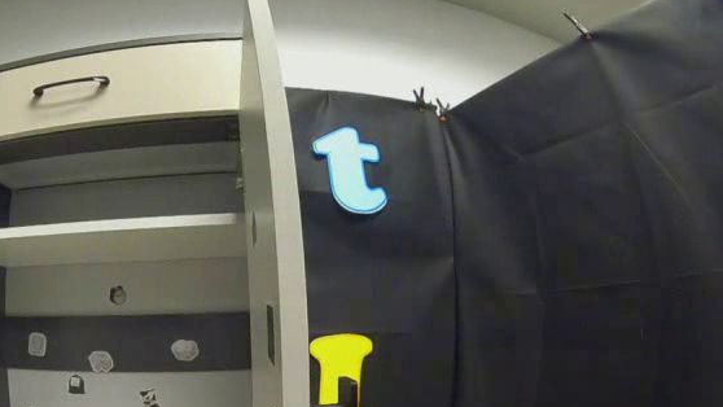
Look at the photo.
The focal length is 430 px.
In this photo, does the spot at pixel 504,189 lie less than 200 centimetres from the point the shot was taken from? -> Yes.
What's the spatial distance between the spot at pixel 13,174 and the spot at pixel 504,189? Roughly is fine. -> 102 centimetres.
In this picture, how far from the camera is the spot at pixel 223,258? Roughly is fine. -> 67 centimetres.
